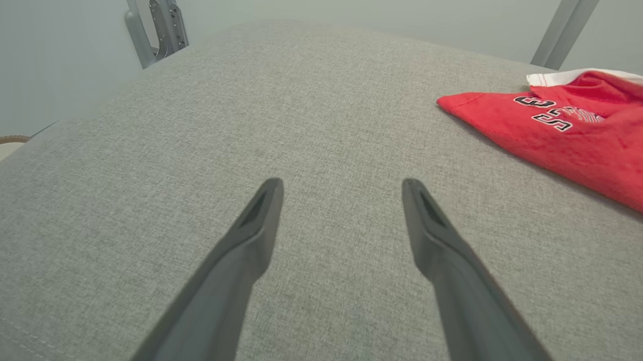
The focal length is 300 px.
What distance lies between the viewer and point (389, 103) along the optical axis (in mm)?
271

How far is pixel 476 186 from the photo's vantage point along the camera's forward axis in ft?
0.671

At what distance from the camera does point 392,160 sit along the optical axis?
0.220m

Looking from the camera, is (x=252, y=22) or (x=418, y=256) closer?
(x=418, y=256)

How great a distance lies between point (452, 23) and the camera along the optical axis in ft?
2.133

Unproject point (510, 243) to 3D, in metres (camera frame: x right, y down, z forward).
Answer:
(0.115, 0.039, 0.177)

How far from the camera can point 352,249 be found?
0.176 metres

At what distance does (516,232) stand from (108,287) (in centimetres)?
24.2

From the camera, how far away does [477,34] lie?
649mm

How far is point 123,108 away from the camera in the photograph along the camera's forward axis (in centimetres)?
26.8

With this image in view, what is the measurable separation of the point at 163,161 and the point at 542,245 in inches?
10.18

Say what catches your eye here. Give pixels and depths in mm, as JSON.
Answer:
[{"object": "garment", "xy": [614, 139], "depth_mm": 186}]

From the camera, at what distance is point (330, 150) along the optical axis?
22.6 centimetres

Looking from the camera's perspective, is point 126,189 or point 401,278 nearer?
point 401,278

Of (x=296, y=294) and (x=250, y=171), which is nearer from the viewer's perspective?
(x=296, y=294)

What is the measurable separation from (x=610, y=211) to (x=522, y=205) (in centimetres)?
6.3

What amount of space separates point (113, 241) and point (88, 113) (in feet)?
0.526

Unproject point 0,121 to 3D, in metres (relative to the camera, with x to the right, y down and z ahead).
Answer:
(-0.645, -0.118, 0.584)
